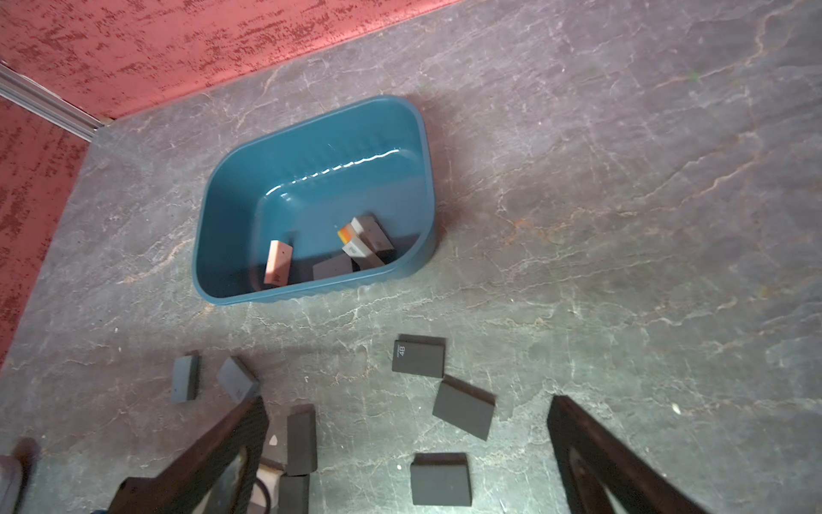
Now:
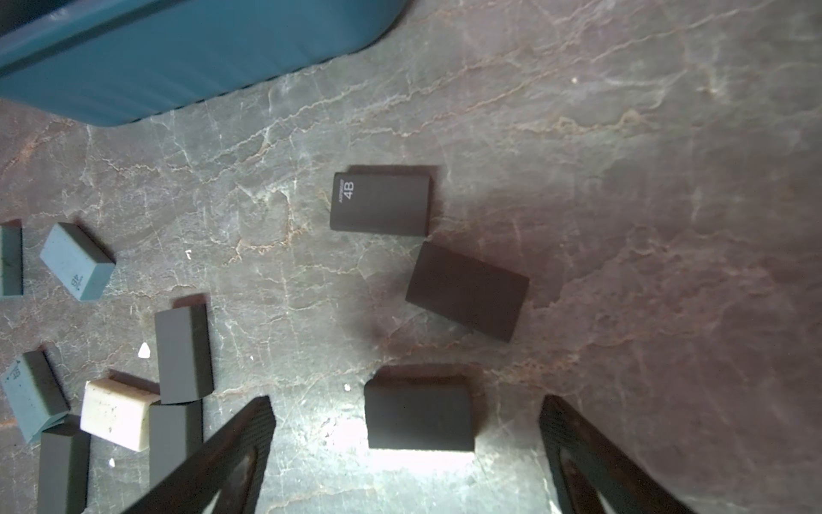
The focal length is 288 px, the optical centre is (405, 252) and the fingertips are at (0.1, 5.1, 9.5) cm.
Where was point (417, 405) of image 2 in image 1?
[439, 478]
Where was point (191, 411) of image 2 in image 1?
[305, 481]
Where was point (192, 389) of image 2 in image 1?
[308, 465]
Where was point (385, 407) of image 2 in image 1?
[421, 479]
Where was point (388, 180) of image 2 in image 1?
[422, 347]
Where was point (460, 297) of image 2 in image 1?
[460, 413]
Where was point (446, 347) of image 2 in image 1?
[454, 443]
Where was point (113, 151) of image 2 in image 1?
[264, 313]
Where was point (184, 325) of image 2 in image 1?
[305, 424]
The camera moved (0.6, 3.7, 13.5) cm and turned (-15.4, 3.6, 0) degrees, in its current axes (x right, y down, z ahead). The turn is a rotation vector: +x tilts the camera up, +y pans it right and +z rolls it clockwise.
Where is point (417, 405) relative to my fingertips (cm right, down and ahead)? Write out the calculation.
In image 1: (439, 478)
Lens distortion: small, but non-square pixels can throw off triangulation
Depth ≈ 11.7 cm
Right of the camera ≈ 0.5 cm
Down from the camera ≈ 5.8 cm
Offset = (right, down, depth) - fingertips = (0.5, 5.8, 11.7) - (0.1, 5.1, 9.5) = (0.4, 0.7, 2.2) cm
Between the fingers? no
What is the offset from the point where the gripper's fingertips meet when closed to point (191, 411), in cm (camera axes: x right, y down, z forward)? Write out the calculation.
In image 1: (305, 481)
Lens distortion: small
Without the rotation = (305, 481) rotated by (15.4, -3.6, 0) degrees = (301, 378)
Shift in x = 301 - 191 = 110 px
Pixels from centre = 301 - 405 = -104 px
Depth = (focal length * move right - pixels from centre * move ahead) / shift = (288 * 0.6 - (-104) * 13.5) / 110 = (172.8 - (-1404)) / 110 = 1576.8 / 110 = 14.3 cm
Right of the camera ≈ -10.7 cm
Down from the camera ≈ 7.4 cm
Offset = (right, down, depth) - fingertips = (-10.7, 7.4, 14.3) - (0.1, 5.1, 9.5) = (-10.8, 2.3, 4.8) cm
Between the fingers? no
